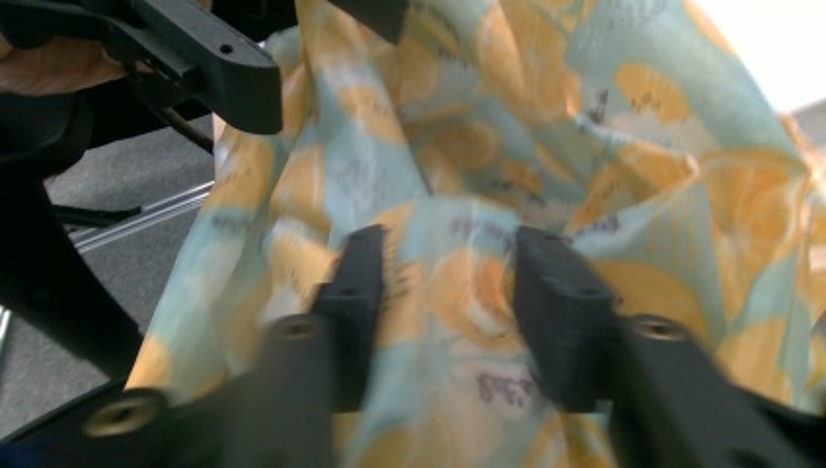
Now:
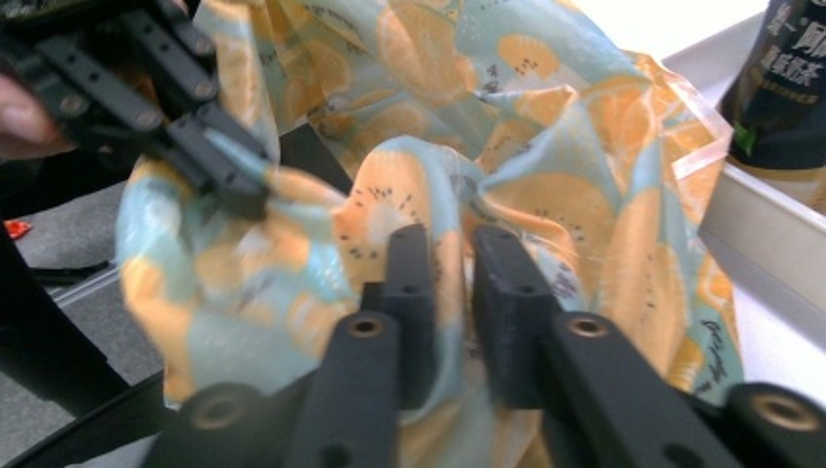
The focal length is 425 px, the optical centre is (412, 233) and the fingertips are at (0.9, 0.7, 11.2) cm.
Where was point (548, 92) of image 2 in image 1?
[662, 154]
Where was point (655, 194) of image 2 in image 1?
[778, 326]
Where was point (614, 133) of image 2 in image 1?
[739, 216]
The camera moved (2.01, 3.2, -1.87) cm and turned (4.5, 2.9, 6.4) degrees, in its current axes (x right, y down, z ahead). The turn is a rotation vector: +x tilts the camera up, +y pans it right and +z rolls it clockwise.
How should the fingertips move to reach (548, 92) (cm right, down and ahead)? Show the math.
In image 1: (662, 154)
Lens distortion: small
Corrected for the turn = (662, 154) rotated by (-4.5, -2.9, -6.4) degrees = (623, 165)
Disparity in x = 623 - 548 = 75 px
Pixels from centre = 623 - 412 = 211 px
Depth = (focal length * move right - pixels from centre * move ahead) / disparity = (425 * 2.01 - 211 * (-1.87)) / 75 = (854.25 - (-394.57)) / 75 = 1248.82 / 75 = 16.7 cm
Right of the camera = (x - centre x) * depth / focal length = (548 - 412) * 16.7 / 425 = 5.3 cm
Down from the camera = (y - centre y) * depth / focal length = (92 - 233) * 16.7 / 425 = -5.5 cm
From the fingertips = (right, down, depth) - fingertips = (5.3, -5.5, 16.7) - (0.9, 0.7, 11.2) = (4.4, -6.2, 5.5) cm
Between the fingers? no
